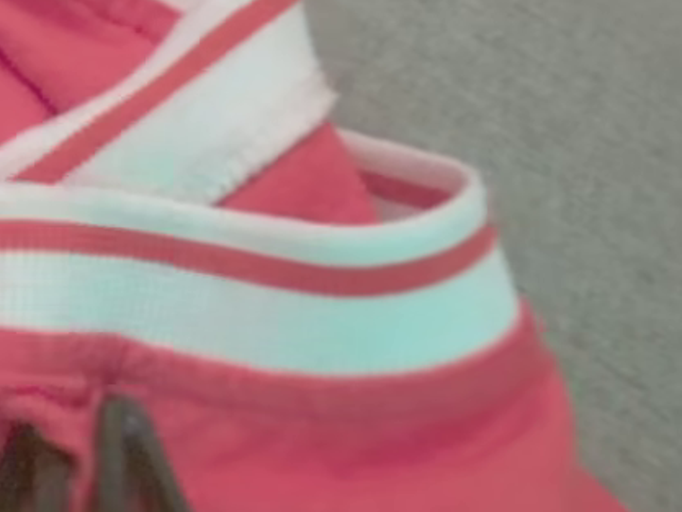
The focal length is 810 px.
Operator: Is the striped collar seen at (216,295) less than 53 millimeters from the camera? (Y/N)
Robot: N.
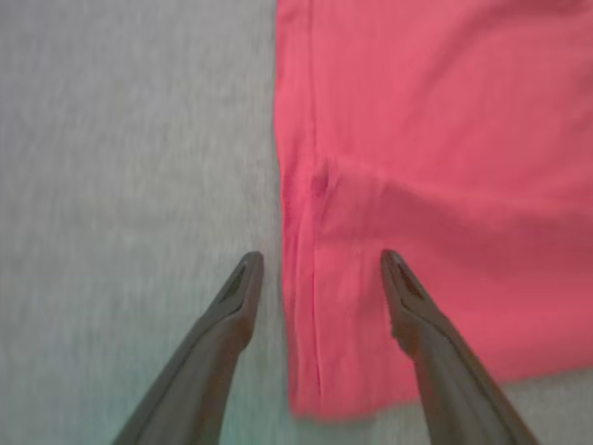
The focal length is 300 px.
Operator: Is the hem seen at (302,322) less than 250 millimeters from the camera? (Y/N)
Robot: Y.
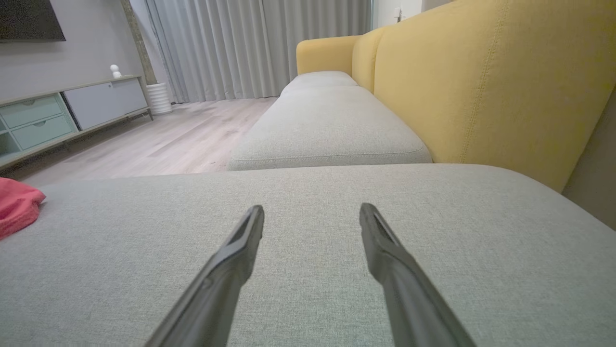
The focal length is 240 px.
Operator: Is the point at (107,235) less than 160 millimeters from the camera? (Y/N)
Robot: N.
